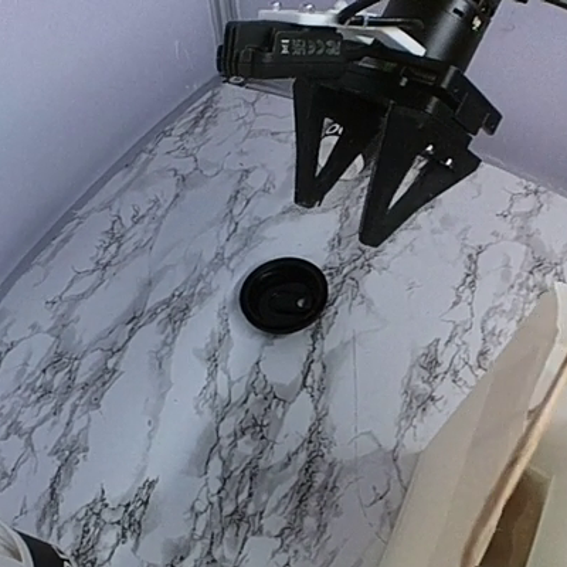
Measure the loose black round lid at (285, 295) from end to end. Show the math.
Actual size ≈ 9.0 cm
Edges: (241, 310), (326, 282)
Size in pixels = √((326 − 241)² + (310 − 282)²) = 89 px
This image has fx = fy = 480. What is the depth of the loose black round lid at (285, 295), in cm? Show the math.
Depth = focal length × actual size ÷ size in pixels = 480 × 9.0 ÷ 89 = 48.5 cm
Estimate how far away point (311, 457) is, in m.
0.425
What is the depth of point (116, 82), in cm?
55.8
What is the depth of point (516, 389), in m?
0.186
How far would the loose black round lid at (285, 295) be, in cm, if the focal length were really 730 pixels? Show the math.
Depth = focal length × actual size ÷ size in pixels = 730 × 9.0 ÷ 89 = 73.8 cm
